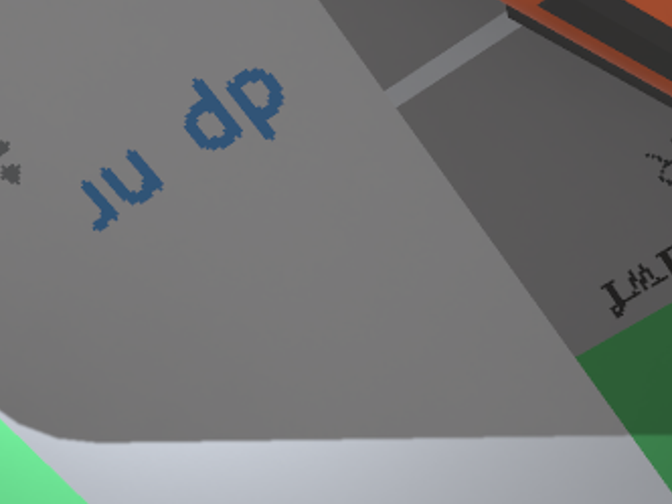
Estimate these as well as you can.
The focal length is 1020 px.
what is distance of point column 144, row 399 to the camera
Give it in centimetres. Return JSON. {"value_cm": 11.2}
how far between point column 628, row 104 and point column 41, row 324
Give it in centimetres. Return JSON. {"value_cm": 6.4}
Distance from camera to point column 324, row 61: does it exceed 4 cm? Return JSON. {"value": true}
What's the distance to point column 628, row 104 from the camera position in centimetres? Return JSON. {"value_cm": 9.7}
